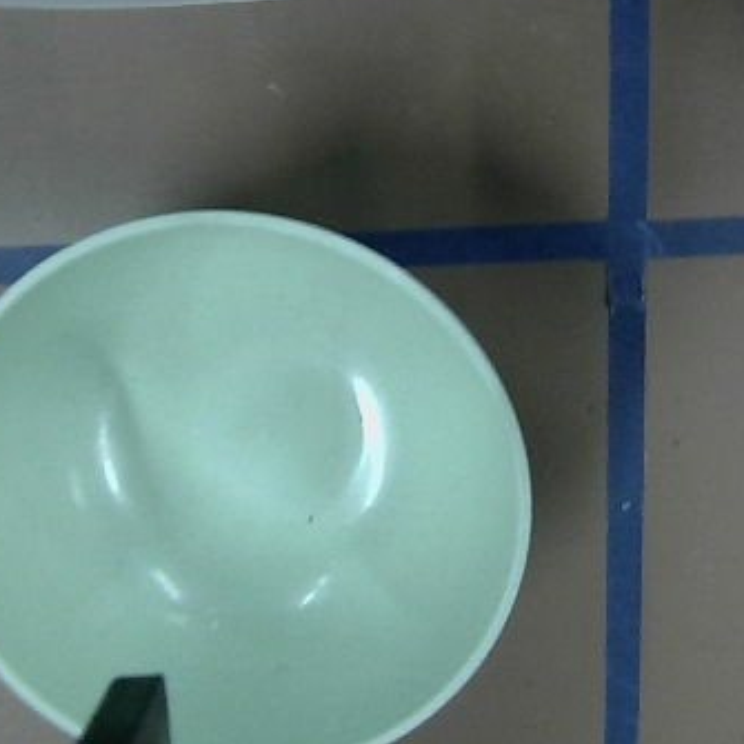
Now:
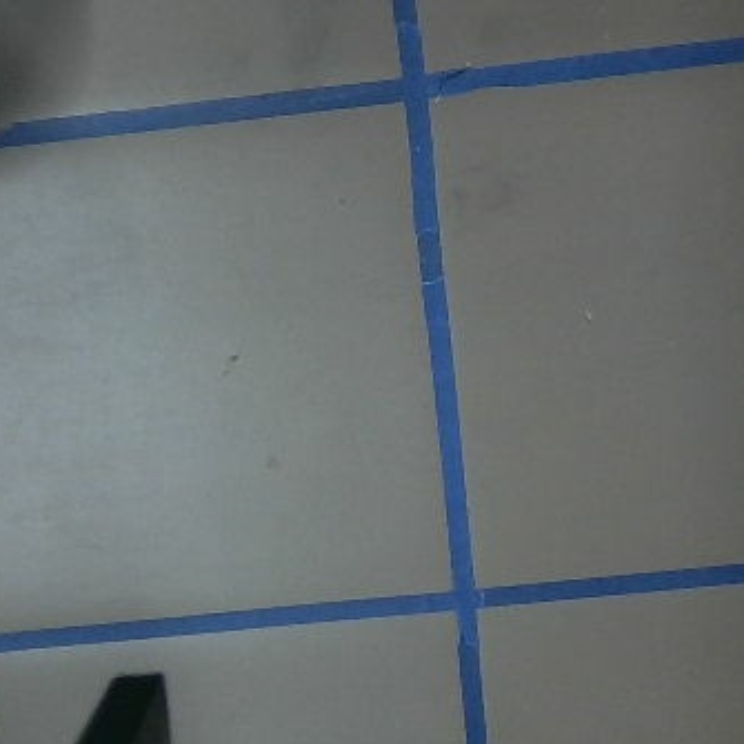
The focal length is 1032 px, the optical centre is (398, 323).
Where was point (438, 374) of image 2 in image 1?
out of view
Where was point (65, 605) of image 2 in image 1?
out of view
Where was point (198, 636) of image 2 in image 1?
out of view
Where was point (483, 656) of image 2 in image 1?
out of view
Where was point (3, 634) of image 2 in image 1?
out of view
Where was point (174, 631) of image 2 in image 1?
out of view
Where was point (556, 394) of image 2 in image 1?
out of view
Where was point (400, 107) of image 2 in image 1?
out of view
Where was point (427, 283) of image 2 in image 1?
out of view
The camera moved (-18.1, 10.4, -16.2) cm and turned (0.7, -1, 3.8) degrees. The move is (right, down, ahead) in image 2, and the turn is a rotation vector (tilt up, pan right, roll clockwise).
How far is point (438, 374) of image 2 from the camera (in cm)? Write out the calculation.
In image 1: out of view, so can't triangulate
Depth ≈ 46.8 cm
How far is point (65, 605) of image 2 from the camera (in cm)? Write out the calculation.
In image 1: out of view, so can't triangulate
Depth ≈ 49.5 cm
